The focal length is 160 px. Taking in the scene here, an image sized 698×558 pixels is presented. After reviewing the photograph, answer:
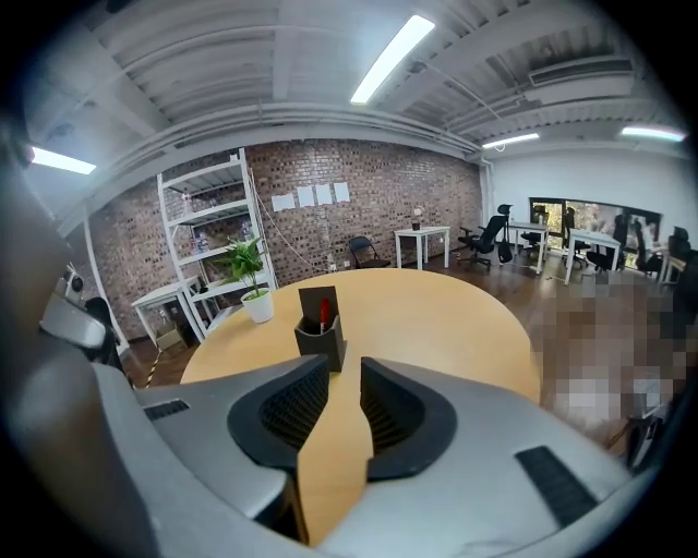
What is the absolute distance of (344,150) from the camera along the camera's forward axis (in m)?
2.129

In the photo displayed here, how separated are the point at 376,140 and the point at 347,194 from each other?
114.2 cm

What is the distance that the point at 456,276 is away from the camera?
90.72 inches

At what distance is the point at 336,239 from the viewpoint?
2411mm

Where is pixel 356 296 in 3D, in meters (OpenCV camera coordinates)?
(0.037, 0.076, 0.606)

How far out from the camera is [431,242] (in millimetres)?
3111

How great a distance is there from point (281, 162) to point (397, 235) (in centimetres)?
206.6

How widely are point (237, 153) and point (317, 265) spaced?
1960 mm

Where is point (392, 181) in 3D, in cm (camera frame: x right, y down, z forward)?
(78.1, -162.4, 252.1)

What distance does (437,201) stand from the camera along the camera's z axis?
117.75 inches

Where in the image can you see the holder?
(321, 334)

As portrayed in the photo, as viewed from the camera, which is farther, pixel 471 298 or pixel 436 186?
pixel 436 186

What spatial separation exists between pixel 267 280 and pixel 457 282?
1730 millimetres

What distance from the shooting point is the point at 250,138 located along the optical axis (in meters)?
1.630

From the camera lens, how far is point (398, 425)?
0.063m

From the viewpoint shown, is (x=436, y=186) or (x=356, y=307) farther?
(x=436, y=186)

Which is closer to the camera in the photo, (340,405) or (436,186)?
(340,405)

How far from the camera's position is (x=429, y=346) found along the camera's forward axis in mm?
317
